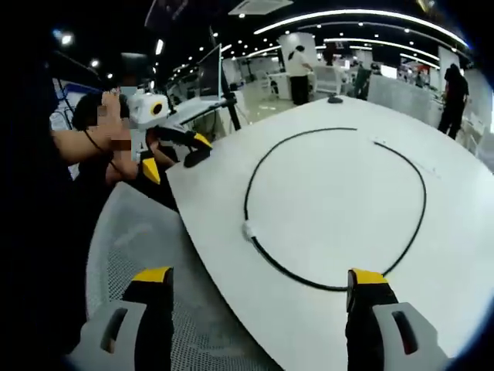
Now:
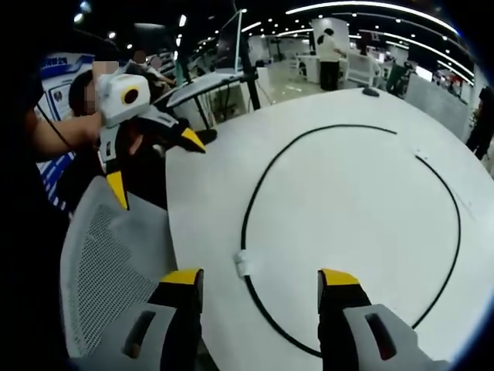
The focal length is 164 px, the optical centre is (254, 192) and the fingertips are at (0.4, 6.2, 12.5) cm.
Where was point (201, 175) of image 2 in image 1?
[203, 181]
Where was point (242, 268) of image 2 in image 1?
[248, 232]
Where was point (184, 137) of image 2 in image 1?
[196, 139]
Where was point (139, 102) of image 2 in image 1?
[162, 114]
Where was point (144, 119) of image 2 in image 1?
[163, 128]
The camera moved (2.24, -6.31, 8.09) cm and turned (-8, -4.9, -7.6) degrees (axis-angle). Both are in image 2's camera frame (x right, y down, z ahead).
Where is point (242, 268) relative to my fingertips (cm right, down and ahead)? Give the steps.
In image 1: (248, 232)
Lens distortion: small
Corrected for the turn = (248, 232) rotated by (8, 4.9, 7.6) degrees = (258, 208)
Disparity in y = 208 − 268 = -60 px
Pixels from centre = 208 − 192 = 16 px
Depth = (focal length × move down − pixels from centre × move ahead) / disparity = (164 × (-6.31) − 16 × 8.09) / (-60) = (-1034.84 − 129.44) / (-60) = -1164.28 / (-60) = 19.4 cm
Right of the camera ≈ -1.6 cm
Down from the camera ≈ 9.8 cm
From the fingertips = (right, down, depth) − fingertips = (-1.6, 9.8, 19.4) − (0.4, 6.2, 12.5) = (-2.0, 3.6, 6.9) cm
Between the fingers? no
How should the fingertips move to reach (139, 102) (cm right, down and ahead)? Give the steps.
In image 1: (162, 114)
Lens distortion: too large to triangulate
Depth by eye ≈ 15.7 cm
Right of the camera ≈ -15.8 cm
Down from the camera ≈ -12.3 cm
From the fingertips = (right, down, depth) − fingertips = (-15.8, -12.3, 15.7) − (0.4, 6.2, 12.5) = (-16.2, -18.5, 3.2) cm
Between the fingers? no
